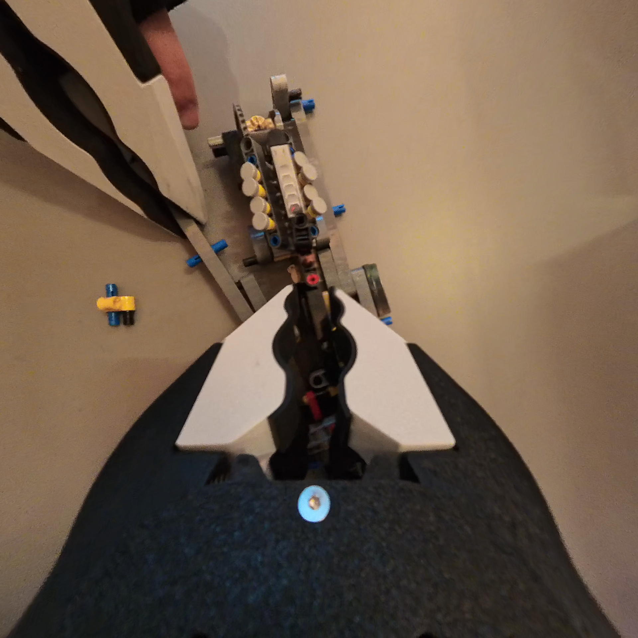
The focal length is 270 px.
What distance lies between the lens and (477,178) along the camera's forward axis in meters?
0.167

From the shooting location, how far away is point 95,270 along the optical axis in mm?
156

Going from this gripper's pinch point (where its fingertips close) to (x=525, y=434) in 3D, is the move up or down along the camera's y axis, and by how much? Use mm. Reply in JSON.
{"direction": "down", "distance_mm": 89}

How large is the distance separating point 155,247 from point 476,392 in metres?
0.215

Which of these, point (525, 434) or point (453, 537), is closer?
point (453, 537)

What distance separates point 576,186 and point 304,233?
183 millimetres

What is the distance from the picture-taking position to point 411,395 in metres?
0.075

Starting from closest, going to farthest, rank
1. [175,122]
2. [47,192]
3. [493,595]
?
[493,595], [175,122], [47,192]

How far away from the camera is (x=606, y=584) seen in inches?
6.79

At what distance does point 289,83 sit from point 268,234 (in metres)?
0.105

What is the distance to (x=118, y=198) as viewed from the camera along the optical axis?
0.127m

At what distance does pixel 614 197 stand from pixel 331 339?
20.5cm

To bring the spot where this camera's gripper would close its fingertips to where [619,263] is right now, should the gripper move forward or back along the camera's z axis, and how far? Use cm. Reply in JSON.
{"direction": "forward", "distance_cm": 2.0}

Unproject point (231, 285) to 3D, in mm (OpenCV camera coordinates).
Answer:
(-49, -19, 151)

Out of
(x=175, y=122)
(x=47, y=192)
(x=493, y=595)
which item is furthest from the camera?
(x=47, y=192)

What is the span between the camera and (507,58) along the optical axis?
0.549 ft

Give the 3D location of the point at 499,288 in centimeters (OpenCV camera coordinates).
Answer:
(11.4, -1.9, 16.9)

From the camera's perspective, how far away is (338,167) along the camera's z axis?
16.3 cm

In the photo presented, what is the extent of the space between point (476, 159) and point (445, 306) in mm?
93

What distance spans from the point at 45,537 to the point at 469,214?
31.8cm

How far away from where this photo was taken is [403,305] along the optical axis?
0.166 metres

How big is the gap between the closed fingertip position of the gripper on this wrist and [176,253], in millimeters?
87

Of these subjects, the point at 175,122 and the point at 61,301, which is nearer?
the point at 175,122

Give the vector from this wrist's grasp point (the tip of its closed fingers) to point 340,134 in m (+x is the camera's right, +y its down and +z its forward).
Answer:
(0.014, -0.097, 0.011)

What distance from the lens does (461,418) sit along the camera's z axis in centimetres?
6.9

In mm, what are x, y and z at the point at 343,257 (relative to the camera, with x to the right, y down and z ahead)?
(13, -34, 148)

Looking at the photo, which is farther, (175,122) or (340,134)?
(340,134)
